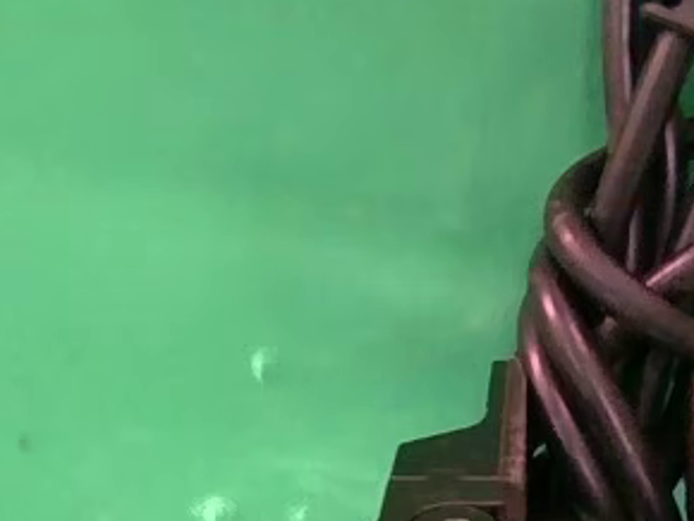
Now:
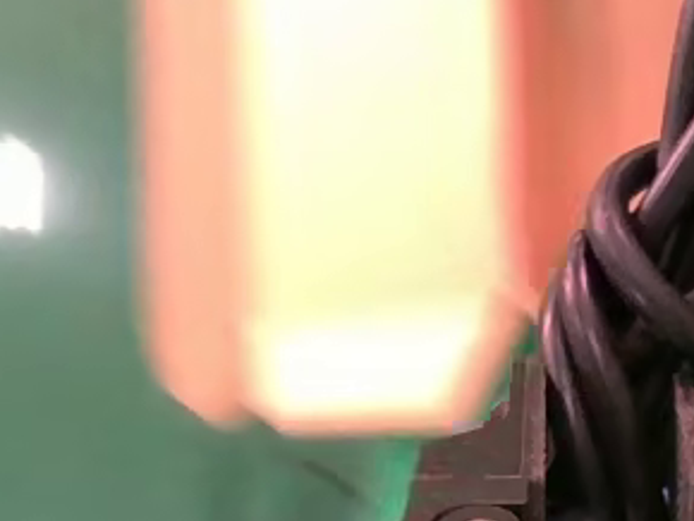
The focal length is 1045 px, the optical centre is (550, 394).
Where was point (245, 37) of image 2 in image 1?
out of view
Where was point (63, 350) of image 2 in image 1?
out of view
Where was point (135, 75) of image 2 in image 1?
out of view
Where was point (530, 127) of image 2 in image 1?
out of view
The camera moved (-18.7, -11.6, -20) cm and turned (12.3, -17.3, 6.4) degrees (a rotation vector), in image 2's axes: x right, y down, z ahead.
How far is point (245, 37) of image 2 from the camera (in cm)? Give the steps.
In image 1: out of view, so can't triangulate
Estimated depth ≈ 51.5 cm
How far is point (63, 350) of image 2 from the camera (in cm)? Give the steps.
In image 1: out of view, so can't triangulate
Estimated depth ≈ 55.8 cm
